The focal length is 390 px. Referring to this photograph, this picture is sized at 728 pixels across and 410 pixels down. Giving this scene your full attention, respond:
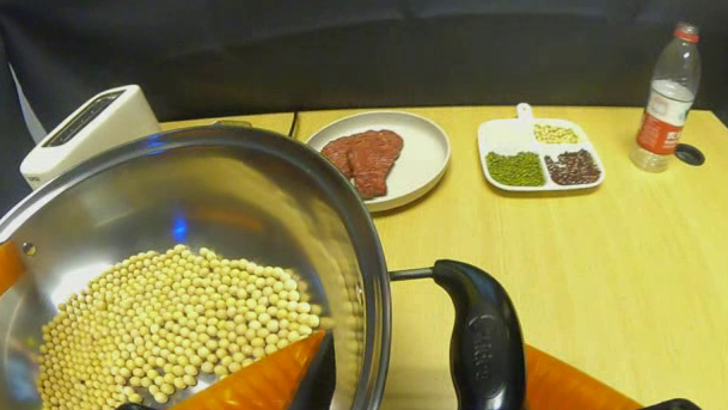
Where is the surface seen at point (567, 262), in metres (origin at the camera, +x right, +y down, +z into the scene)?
(0.203, 0.069, 0.345)

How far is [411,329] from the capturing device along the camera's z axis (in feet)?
1.07

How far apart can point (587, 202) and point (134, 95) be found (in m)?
0.62

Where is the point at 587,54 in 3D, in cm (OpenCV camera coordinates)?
(34.4, -26.2, 47.6)

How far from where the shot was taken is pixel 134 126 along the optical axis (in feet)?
1.50

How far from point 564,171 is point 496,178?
8.9 centimetres

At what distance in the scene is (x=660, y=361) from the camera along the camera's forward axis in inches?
9.21

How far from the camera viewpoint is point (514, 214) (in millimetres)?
409

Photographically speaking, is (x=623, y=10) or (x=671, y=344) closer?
(x=671, y=344)

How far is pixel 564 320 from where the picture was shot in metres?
0.30

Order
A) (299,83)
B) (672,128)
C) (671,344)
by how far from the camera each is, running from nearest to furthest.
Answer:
(671,344) → (672,128) → (299,83)

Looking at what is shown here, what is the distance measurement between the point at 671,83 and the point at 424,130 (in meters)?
0.35

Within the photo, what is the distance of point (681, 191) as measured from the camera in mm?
371

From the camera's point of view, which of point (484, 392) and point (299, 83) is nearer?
point (484, 392)

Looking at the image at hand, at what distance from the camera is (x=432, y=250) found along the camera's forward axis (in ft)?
1.29

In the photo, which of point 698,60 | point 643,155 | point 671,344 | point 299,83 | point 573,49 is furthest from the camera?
point 299,83

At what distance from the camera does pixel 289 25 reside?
1.729 ft

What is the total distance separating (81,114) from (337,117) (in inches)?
16.62

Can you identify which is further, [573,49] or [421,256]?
[573,49]

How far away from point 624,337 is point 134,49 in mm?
864

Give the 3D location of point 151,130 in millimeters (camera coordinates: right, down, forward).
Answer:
(-317, -117, 494)

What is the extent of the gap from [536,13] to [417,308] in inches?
18.89

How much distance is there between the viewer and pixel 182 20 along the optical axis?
531mm
